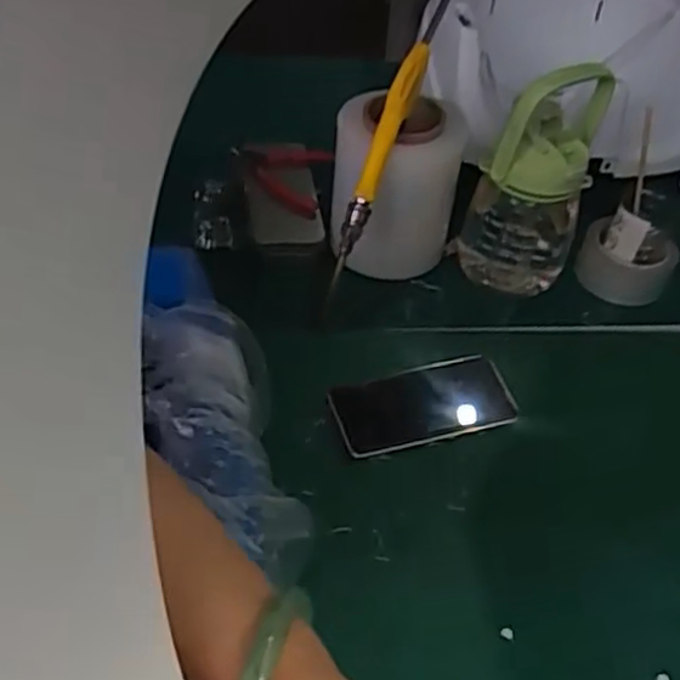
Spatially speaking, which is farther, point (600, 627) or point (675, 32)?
point (675, 32)

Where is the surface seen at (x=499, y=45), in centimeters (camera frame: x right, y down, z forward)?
(17.8, -32.7, 96.0)

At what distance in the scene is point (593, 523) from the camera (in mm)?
657

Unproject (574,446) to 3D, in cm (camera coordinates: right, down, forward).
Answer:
(20.0, 9.1, 70.2)

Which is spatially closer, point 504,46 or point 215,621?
point 215,621

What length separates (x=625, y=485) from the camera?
0.675 meters

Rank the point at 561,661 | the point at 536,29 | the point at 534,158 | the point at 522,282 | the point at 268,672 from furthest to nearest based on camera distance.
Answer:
the point at 536,29 → the point at 522,282 → the point at 534,158 → the point at 561,661 → the point at 268,672

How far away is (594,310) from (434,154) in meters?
0.233

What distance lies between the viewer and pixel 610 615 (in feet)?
1.985

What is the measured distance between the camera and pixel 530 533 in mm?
653

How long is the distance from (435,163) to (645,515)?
35.8 centimetres

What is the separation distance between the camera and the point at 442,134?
76.0cm

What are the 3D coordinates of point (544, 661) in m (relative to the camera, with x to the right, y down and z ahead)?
(0.149, 0.233, 0.584)

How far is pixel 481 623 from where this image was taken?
1.970 feet

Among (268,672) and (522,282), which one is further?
(522,282)

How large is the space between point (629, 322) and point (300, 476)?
0.391 meters

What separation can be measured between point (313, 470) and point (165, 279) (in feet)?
0.680

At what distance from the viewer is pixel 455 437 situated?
709 millimetres

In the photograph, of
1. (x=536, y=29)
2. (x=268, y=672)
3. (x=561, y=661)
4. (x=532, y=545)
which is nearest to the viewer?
(x=268, y=672)

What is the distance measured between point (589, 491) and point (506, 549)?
8.8cm

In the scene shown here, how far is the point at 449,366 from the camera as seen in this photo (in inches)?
29.68

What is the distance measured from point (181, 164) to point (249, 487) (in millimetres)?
441

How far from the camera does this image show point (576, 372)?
0.785m
